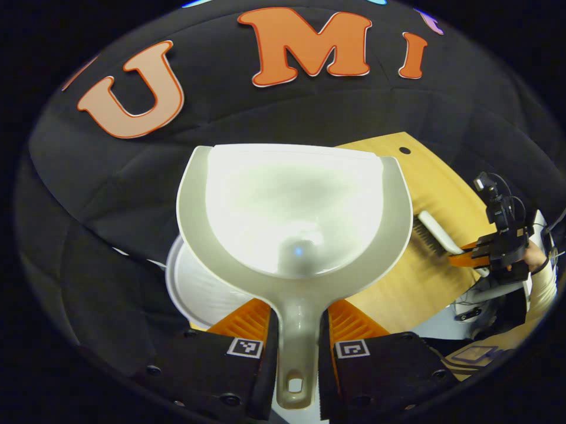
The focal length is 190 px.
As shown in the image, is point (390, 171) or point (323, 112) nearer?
point (390, 171)

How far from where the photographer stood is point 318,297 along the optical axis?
116mm

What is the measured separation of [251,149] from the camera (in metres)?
0.158

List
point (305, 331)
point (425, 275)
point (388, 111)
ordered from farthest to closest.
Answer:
point (388, 111), point (425, 275), point (305, 331)

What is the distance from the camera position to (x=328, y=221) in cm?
15.9

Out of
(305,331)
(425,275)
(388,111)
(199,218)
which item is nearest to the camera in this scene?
(305,331)

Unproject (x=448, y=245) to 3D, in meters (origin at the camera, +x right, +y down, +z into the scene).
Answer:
(0.304, 0.070, 0.243)

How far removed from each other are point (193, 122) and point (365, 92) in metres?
0.447

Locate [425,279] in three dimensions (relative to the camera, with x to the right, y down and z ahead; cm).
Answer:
(32.2, 17.5, 31.3)

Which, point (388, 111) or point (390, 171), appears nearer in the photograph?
point (390, 171)

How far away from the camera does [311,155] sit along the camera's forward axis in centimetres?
15.7

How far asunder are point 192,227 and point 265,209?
6.3cm

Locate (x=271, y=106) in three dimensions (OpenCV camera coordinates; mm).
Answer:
(-32, -285, 386)

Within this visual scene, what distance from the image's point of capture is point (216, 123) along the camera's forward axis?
1.242ft

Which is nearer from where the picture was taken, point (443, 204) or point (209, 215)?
point (209, 215)

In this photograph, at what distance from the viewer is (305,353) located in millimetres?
83

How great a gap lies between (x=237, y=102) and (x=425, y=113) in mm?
606

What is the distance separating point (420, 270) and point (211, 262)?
43.4 cm

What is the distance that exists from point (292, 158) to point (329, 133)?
0.446 meters

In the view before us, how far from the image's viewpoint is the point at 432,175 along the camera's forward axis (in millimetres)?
456

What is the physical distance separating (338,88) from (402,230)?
17.72 inches

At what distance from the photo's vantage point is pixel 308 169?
0.521ft

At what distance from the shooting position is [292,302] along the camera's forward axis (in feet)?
0.366
